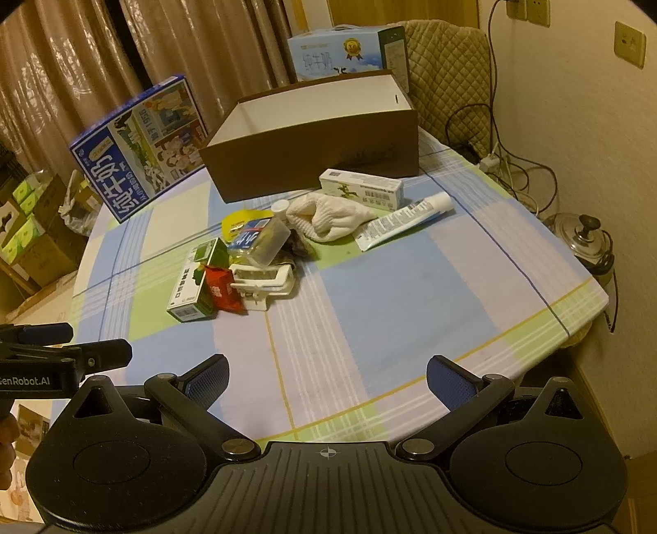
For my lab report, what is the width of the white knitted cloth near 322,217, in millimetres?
59 mm

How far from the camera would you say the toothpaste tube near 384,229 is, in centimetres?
39.0 cm

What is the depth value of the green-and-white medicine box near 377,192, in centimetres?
40.8 cm

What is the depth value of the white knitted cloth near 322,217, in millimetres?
378 mm

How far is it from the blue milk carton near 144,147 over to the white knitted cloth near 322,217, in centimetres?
44.8 cm

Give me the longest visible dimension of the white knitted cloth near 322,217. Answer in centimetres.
9.4 cm

